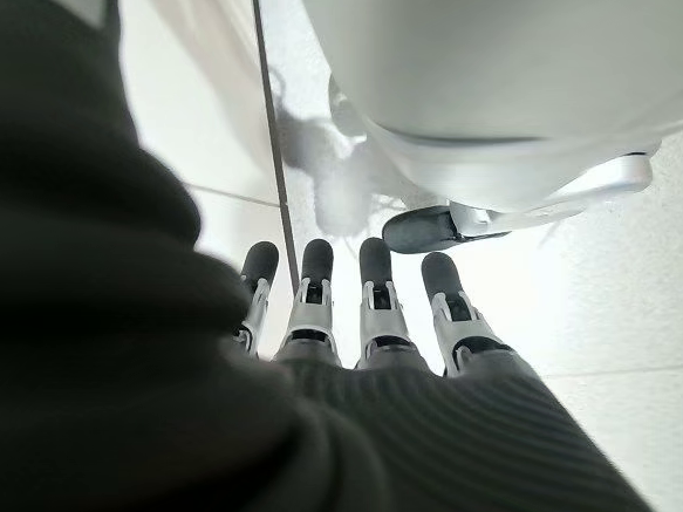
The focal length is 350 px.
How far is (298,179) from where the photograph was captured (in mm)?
579

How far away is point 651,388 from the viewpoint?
0.509 m

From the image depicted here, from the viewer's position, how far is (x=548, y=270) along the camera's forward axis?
52.9cm

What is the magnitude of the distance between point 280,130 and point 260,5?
0.708 ft

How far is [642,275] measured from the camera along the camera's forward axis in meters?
0.504

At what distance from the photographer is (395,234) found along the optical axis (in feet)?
1.718

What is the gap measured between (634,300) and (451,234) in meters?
0.266

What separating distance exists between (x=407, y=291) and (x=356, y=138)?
25.6 centimetres

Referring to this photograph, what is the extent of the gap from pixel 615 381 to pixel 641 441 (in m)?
0.092

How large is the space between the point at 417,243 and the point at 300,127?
27.2 cm

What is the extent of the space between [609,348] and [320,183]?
1.593 ft

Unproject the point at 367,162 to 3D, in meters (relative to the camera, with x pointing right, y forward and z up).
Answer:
(0.040, 0.555, 0.149)

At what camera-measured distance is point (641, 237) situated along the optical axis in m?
0.502

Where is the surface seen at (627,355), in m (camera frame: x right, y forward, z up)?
(0.398, 0.515, -0.139)

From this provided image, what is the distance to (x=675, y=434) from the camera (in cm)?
50.4

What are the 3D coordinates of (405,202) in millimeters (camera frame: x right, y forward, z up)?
(99, 548, 84)

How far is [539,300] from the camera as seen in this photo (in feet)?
1.751

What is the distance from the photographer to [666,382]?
0.503 metres
